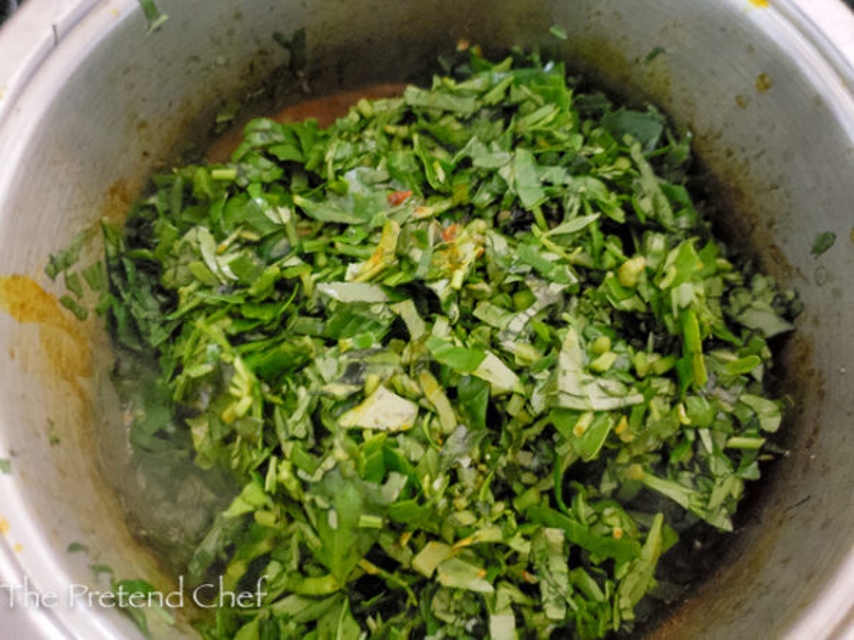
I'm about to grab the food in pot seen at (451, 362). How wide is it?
180 mm
